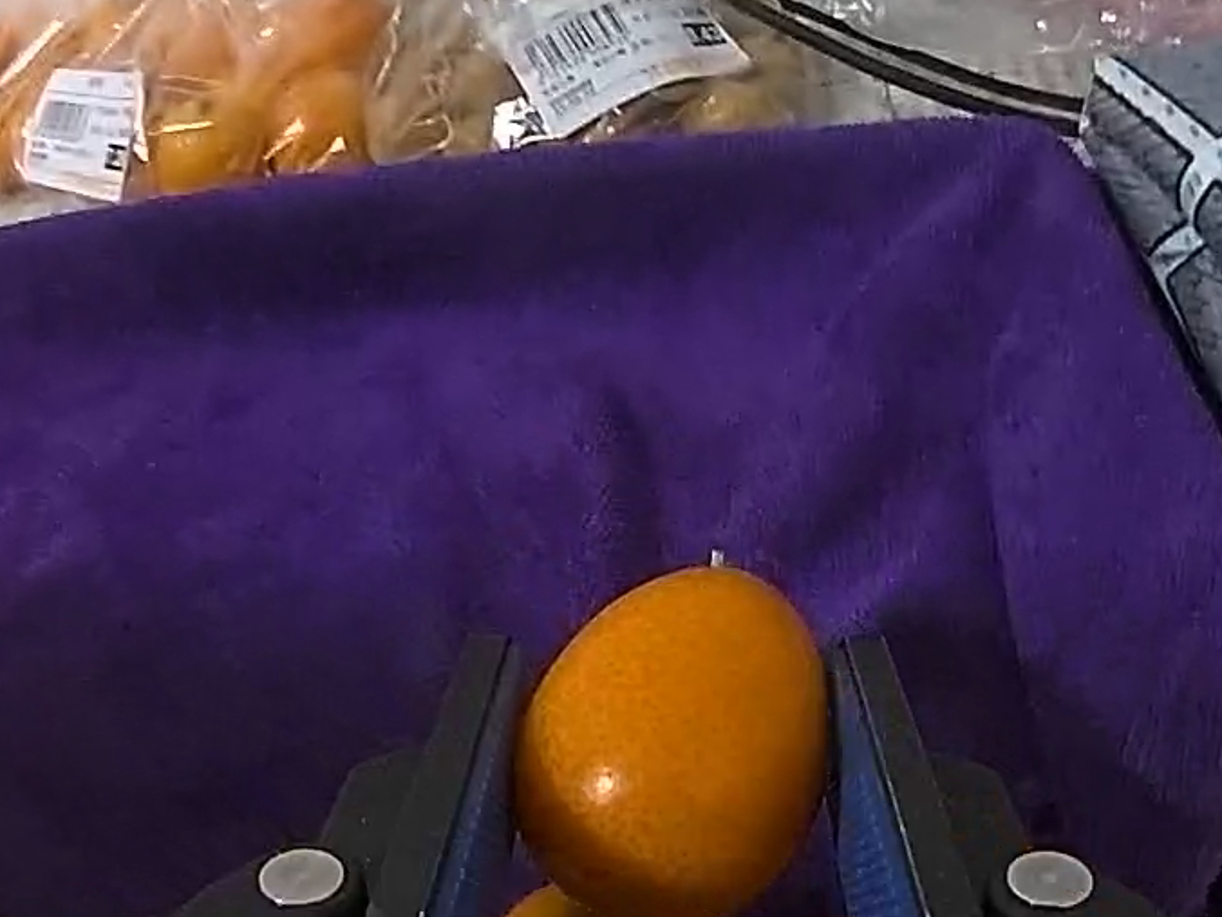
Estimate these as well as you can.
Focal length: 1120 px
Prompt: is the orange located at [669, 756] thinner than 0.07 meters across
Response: yes

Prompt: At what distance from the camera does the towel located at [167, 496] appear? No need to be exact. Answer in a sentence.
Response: From the lens, the towel located at [167, 496] is about 0.20 meters away.

